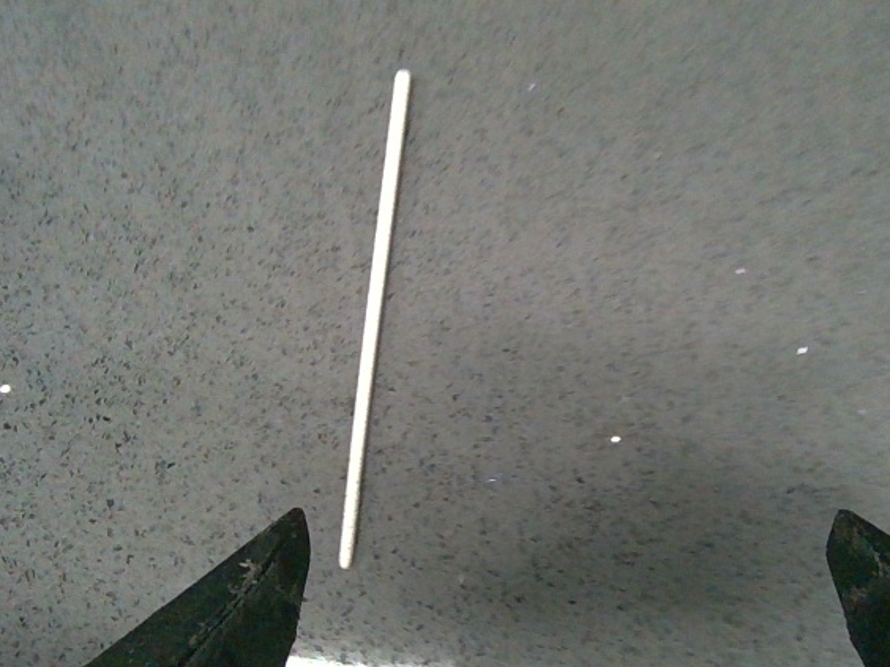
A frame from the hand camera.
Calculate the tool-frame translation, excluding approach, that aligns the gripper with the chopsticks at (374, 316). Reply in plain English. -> Aligning the claw with the chopsticks at (374, 316) in the gripper's own frame takes 64 mm left and 38 mm down.
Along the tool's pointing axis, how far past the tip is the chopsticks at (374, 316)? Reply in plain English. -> In the pointing direction, the distance still to close between the jaws and the chopsticks at (374, 316) is 170 mm.
